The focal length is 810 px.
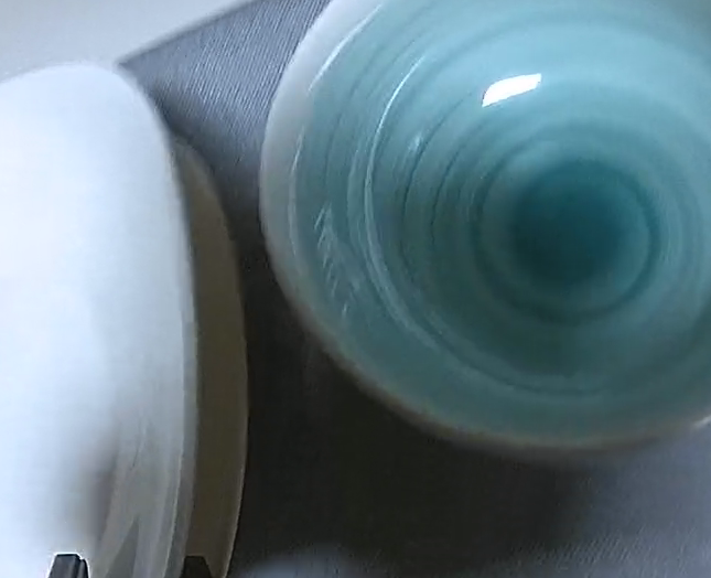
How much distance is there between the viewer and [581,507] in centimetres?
17.2

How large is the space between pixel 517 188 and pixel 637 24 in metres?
0.05

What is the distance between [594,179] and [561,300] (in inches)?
1.18

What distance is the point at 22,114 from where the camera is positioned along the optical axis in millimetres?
238

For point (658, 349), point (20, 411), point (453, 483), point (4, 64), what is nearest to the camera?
point (658, 349)

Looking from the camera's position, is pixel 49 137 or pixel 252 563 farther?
pixel 49 137

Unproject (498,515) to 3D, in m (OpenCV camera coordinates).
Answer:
(0.034, 0.049, 0.177)

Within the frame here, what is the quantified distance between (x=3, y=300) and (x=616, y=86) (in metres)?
0.18

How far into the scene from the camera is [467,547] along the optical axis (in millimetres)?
177

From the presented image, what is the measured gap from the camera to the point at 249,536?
195 millimetres

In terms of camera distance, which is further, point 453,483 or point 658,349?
point 453,483

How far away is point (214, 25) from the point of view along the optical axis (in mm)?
257

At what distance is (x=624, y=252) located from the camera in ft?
0.58

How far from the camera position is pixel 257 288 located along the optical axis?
21.9cm

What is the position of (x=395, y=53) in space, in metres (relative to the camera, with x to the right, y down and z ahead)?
(0.011, -0.054, 0.184)

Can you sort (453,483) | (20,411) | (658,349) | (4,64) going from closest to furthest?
(658,349) → (453,483) → (20,411) → (4,64)

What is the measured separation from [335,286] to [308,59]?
5.3cm

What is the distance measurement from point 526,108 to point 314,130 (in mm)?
52

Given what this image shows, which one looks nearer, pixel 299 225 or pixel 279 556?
pixel 299 225

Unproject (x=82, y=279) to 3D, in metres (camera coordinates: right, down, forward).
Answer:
(-0.077, -0.003, 0.223)

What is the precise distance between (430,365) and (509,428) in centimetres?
2.4

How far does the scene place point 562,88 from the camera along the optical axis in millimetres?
187

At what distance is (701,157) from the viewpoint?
17.3cm
